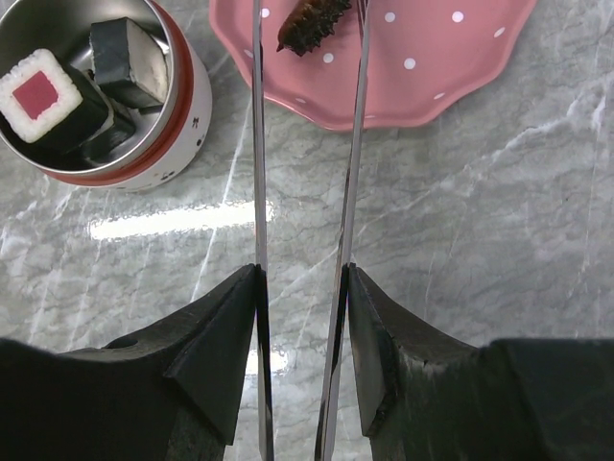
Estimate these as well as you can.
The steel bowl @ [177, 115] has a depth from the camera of 20 cm.
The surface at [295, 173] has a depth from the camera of 25 cm.
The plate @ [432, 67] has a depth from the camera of 23 cm.
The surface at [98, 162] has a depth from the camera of 24 cm.
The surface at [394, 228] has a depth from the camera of 24 cm.
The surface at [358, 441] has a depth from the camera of 24 cm.
